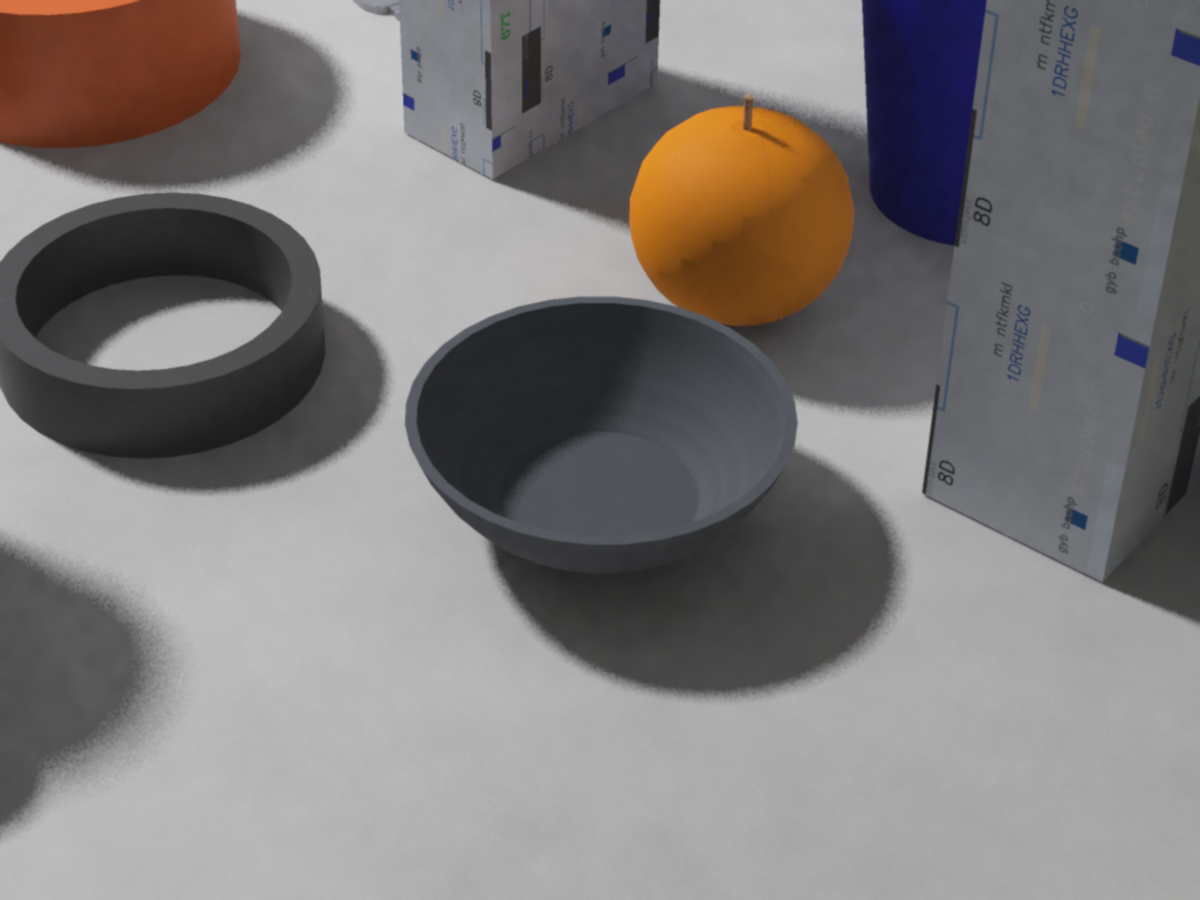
Prompt: Set the gripper width for the bowl: how wide is it?
Response: 9.9 cm

Prompt: Say the depth of the bowl.
Response: 67.8 cm

Prompt: How long would a straight line from the bowl @ <600, 431> to the roll of tape @ <169, 396> be?
Response: 11.6 cm

